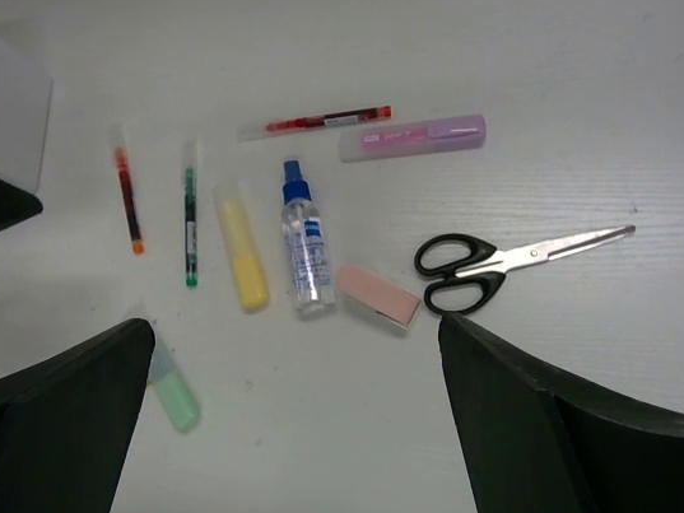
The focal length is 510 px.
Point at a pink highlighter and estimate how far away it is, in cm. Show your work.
Pixel: (452, 133)
Endpoints: (339, 147), (485, 130)
Span in the image = √((485 − 339)² + (147 − 130)²) = 147 px
Real span ≈ 12.1 cm
Depth = focal length × real span ÷ span in the image = 510 × 12.1 ÷ 147 = 42.0 cm
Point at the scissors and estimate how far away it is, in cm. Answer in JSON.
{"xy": [485, 265], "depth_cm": 37.9}
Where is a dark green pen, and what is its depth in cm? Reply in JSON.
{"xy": [191, 152], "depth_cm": 48.1}
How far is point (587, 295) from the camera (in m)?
0.359
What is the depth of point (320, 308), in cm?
40.9
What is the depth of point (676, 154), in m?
0.362
